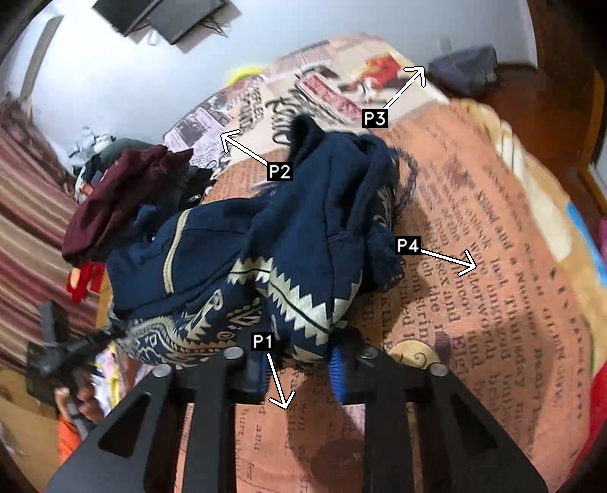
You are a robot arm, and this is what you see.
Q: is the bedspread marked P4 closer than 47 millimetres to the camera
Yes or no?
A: no
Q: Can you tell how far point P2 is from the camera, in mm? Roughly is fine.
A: 521 millimetres
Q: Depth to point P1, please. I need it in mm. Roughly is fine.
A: 109 millimetres
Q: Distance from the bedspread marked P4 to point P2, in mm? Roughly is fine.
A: 589 millimetres
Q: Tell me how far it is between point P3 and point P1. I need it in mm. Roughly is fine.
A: 1646 millimetres
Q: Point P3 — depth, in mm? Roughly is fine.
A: 932 millimetres
